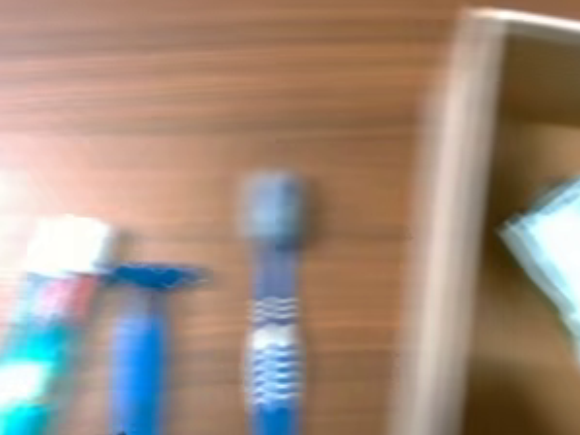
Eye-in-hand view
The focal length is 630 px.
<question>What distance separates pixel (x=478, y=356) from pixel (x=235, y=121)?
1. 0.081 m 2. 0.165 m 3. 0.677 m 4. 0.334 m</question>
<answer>2</answer>
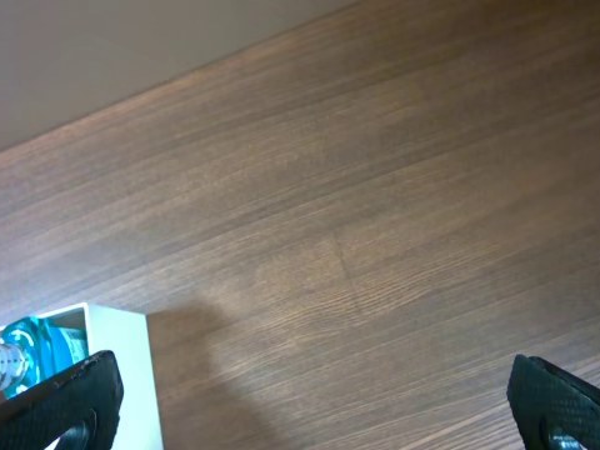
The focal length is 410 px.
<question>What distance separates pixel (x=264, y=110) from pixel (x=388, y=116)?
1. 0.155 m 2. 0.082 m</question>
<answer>1</answer>
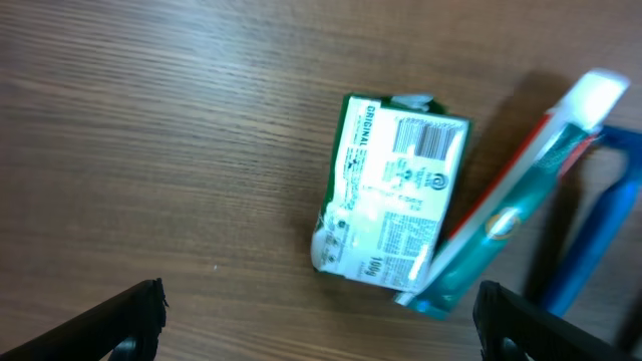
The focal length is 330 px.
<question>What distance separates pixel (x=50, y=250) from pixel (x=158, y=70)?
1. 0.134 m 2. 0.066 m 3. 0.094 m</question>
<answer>1</answer>
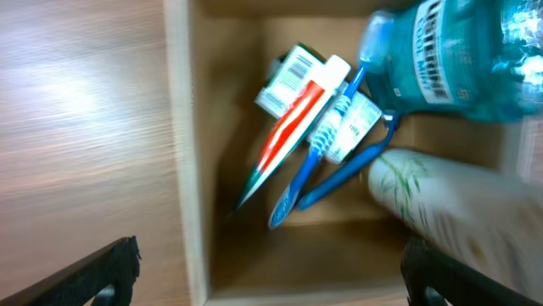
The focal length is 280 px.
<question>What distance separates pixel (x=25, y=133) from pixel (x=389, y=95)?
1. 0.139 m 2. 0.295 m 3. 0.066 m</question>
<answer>2</answer>
